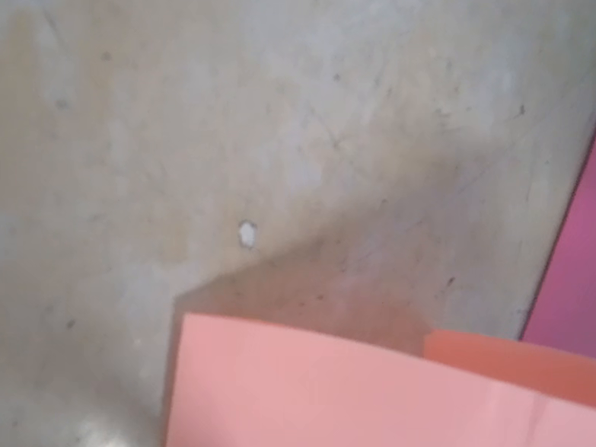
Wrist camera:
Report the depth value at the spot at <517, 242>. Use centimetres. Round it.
Estimated at 14 cm.
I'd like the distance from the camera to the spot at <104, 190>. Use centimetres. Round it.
Looks like 7 cm.
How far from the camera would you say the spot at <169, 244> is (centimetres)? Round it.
8 cm.
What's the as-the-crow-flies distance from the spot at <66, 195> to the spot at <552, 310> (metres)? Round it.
0.13 m or so.
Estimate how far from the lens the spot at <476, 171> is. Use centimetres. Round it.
Somewhere near 12 cm.
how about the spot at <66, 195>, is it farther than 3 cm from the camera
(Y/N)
Y
